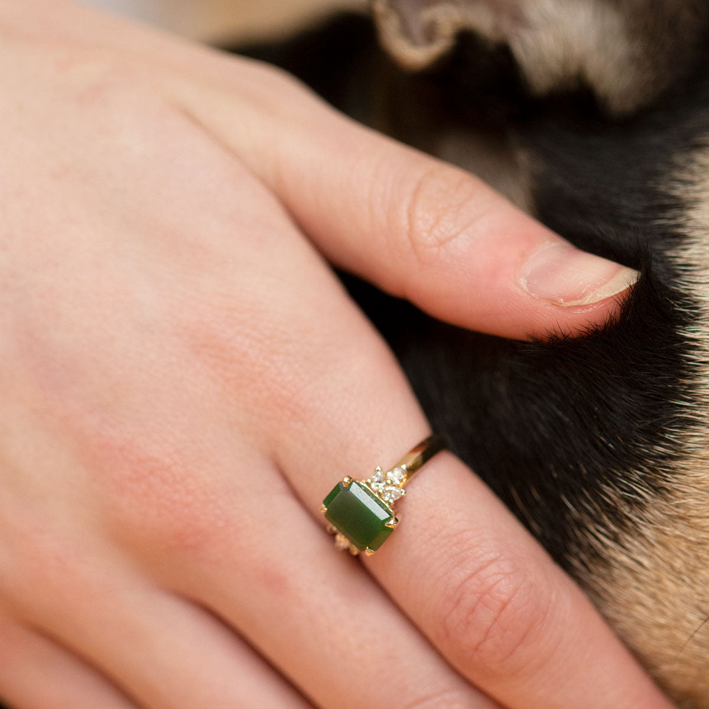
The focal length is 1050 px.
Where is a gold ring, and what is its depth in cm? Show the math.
Pixel: (373, 501)
Opposite edges: (335, 545), (437, 436)
Apparent span = sqrt((437 - 335)**2 + (545 - 436)**2) = 149 px
Physical span ~ 1.9 cm
Depth = focal length * physical span / apparent span = 1050 * 1.9 / 149 = 13.4 cm
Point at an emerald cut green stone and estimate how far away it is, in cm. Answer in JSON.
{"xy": [358, 514], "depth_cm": 13.0}
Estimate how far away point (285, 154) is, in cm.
14.8
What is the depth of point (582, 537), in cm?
13.5
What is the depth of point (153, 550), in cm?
13.9
